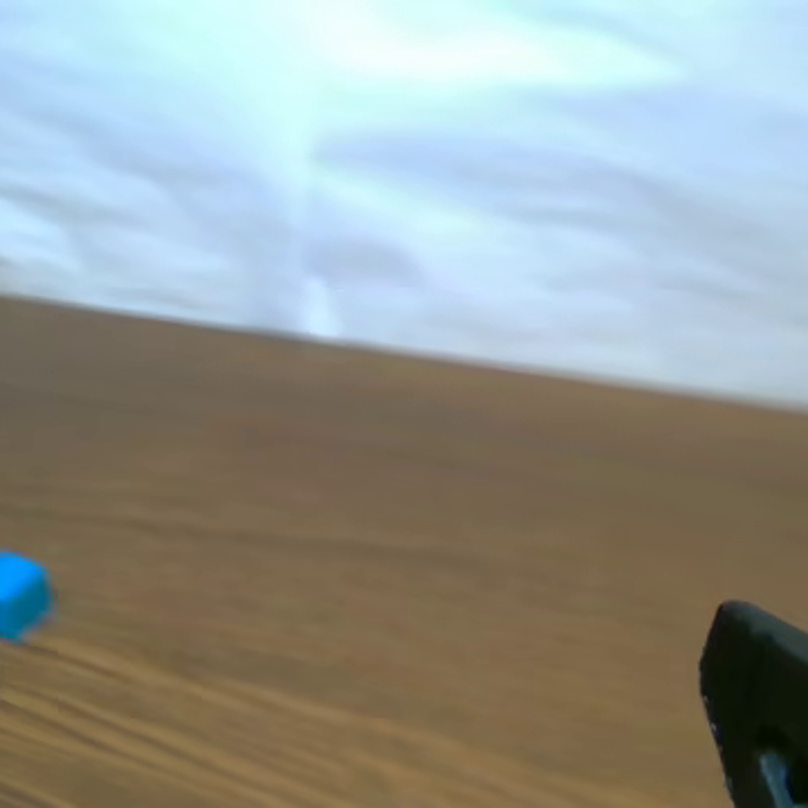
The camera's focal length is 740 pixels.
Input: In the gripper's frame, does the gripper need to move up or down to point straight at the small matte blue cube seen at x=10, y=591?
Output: down
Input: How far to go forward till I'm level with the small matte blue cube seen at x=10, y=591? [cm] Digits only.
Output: 18.4
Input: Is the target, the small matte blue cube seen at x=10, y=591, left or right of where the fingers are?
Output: left
